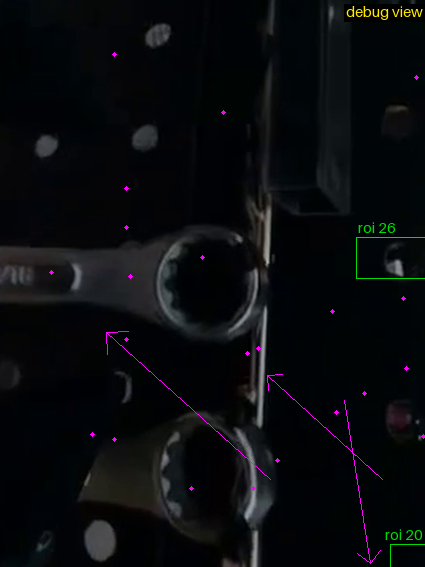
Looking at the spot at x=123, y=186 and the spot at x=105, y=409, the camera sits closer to the spot at x=105, y=409.
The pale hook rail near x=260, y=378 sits 0.105 m from the camera.
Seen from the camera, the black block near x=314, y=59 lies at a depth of 0.096 m.
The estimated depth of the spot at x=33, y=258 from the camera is 0.107 m.
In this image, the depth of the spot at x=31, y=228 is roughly 0.142 m.
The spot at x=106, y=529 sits 0.123 m from the camera.
